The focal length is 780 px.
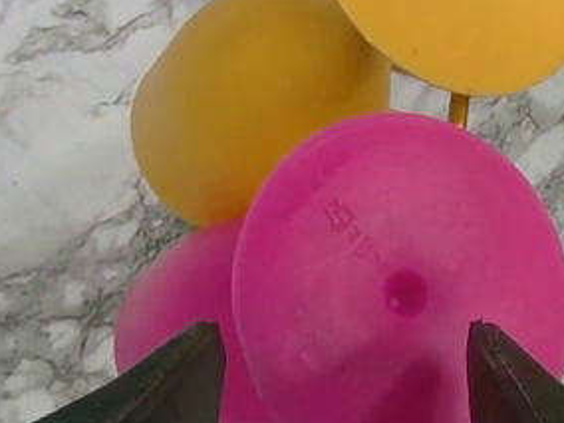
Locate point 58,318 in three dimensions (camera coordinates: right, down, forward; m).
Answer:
(-0.129, 0.063, 0.472)

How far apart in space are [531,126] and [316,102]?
0.368 metres

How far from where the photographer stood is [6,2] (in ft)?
1.654

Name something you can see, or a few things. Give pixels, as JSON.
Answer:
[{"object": "pink wine glass", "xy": [404, 296]}]

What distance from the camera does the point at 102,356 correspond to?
47.2cm

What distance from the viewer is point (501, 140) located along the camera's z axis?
551 mm

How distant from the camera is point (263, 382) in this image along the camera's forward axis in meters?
0.142

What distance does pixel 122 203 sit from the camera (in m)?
0.492

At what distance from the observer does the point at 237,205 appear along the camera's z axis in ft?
0.850

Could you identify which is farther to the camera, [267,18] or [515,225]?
[267,18]

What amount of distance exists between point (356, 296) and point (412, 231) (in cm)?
1.9

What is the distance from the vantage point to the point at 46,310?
47.2 cm

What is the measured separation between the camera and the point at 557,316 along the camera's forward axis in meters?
0.162

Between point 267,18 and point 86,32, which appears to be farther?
point 86,32

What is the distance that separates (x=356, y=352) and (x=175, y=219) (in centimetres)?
35.8

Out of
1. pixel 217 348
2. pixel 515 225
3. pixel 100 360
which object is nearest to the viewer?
pixel 217 348

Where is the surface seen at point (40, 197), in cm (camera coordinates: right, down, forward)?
(-14.2, -0.8, 48.5)

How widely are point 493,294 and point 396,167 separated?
0.111ft
